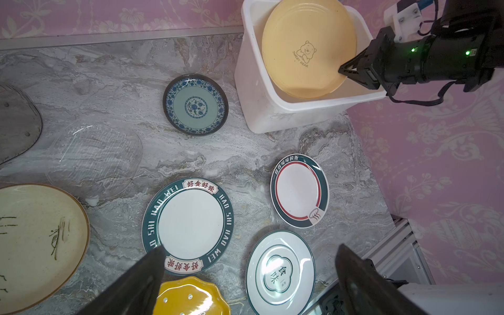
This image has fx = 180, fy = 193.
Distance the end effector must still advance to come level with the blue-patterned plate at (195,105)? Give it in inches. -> 15.1 inches
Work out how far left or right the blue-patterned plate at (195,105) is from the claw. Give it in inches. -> 5.1 inches left
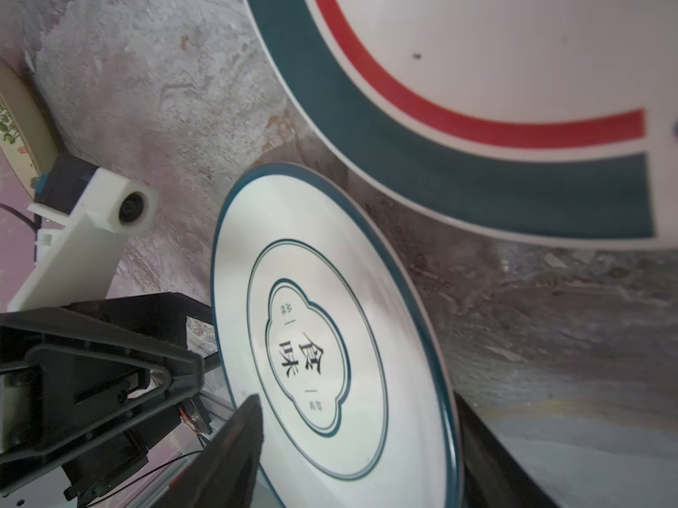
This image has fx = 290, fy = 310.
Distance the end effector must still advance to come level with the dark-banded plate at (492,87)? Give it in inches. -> 0.7 inches
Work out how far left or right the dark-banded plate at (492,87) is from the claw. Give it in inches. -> 1.4 inches right
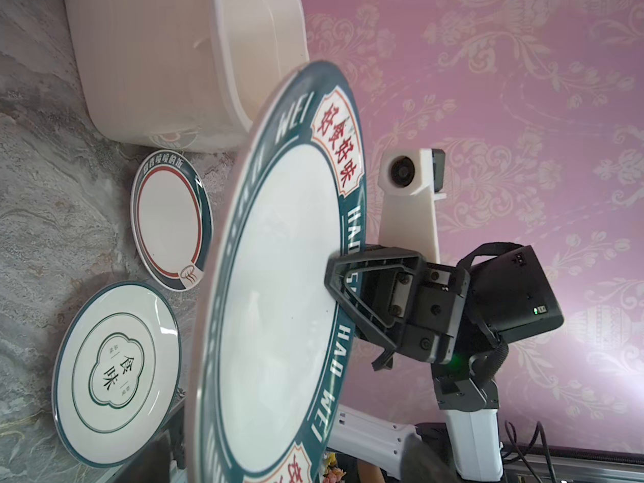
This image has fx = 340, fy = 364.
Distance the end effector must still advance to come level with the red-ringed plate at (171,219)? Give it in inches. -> 15.8 inches
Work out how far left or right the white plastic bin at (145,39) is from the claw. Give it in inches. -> 4.9 inches left
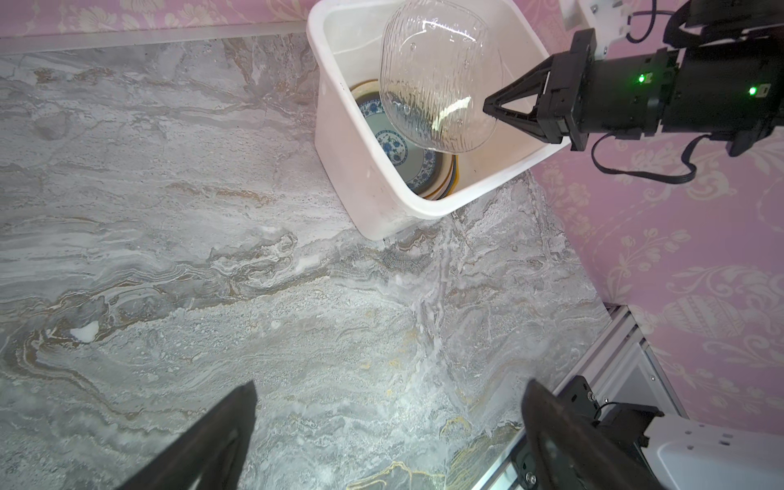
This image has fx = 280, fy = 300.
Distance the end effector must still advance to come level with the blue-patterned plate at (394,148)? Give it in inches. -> 14.0 inches
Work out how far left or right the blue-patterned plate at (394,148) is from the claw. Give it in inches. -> 0.5 inches right
